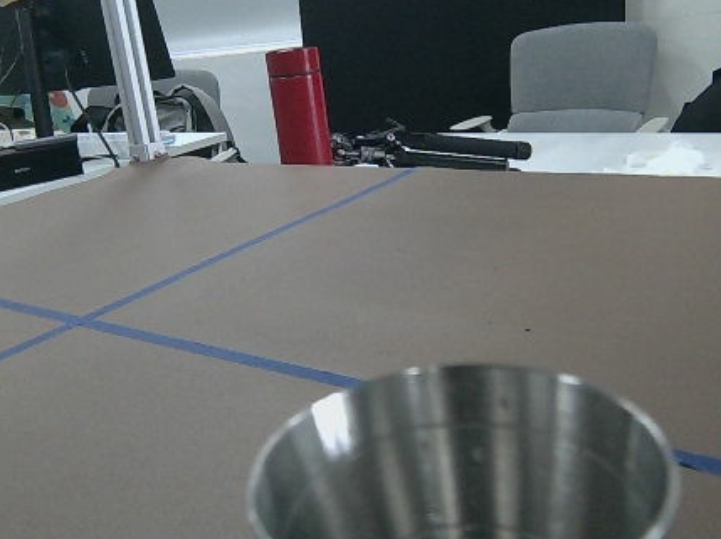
Prompt: distance camera point (720, 470)
A rough figure will do.
Response: 11 inches

Prompt: Tell me the distance from the viewpoint to point (389, 334). A rough figure will do.
Response: 16 inches

Prompt: Checking: how far is point (299, 205) from my camera right now? A rough figure will do.
Response: 27 inches

Prompt: What distance is point (612, 217) from the camera at? A rough figure will do.
Response: 22 inches

Prompt: Estimate the distance between the camera and point (575, 277). A rough figure will do.
Response: 18 inches

